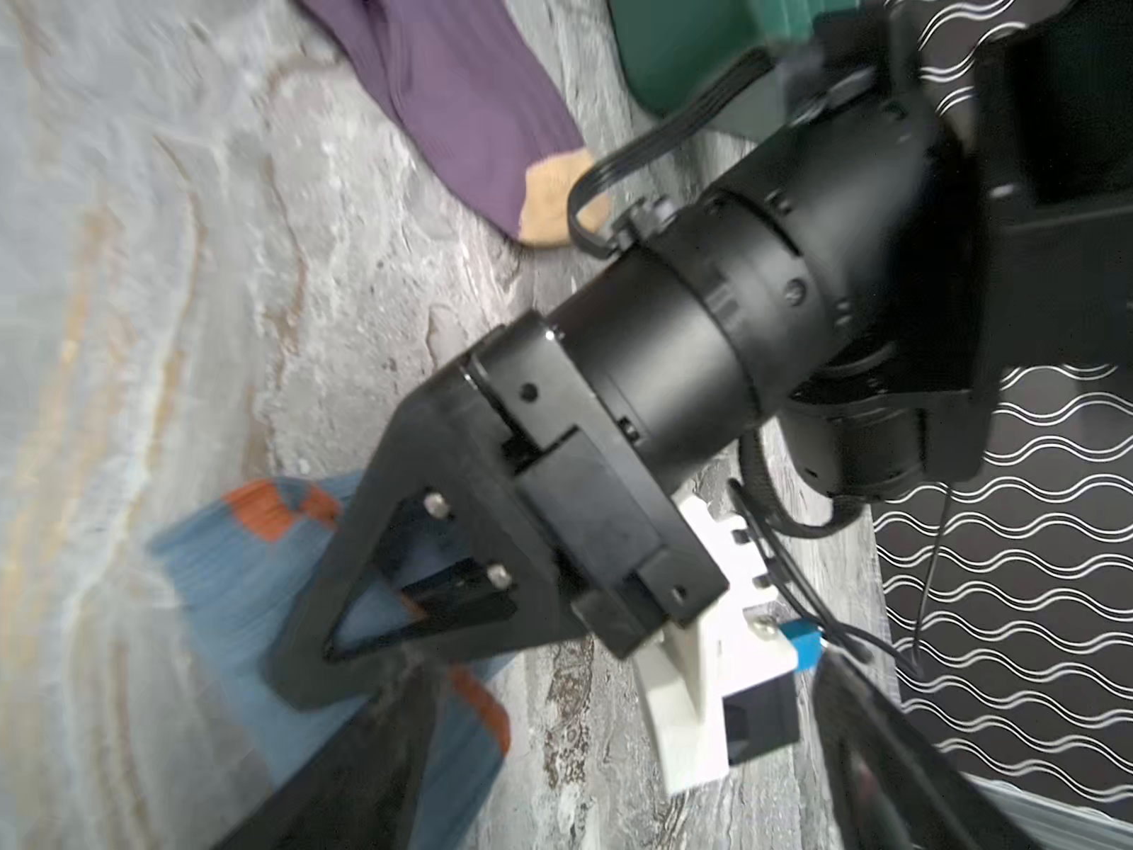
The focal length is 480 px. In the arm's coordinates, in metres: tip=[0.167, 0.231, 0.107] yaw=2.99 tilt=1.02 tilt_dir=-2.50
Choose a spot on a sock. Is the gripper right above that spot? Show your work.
Sock: pixel (445, 63)
Spot straight below the gripper: (395, 615)
Gap right in the picture ≈ -0.004 m
Gap up in the picture ≈ 0.189 m
Picture right, in the arm's axes = (cos(yaw), sin(yaw)) = (cos(2.99), sin(2.99)) = (-0.989, 0.151)
Picture up, in the arm's axes = (-sin(yaw), cos(yaw)) = (-0.151, -0.989)
Move = gap right · picture right + gap up · picture up = -0.004 · (-0.989, 0.151) + 0.189 · (-0.151, -0.989) = (-0.025, -0.188) m
New position = tip + move = (0.167, 0.231) + (-0.025, -0.188) = (0.142, 0.043) m
Length of the move = √((-0.025)² + (-0.188)²) = 0.190 m
Lined up (within 0.02 m)? 0.190 ≥ 0.02, so no
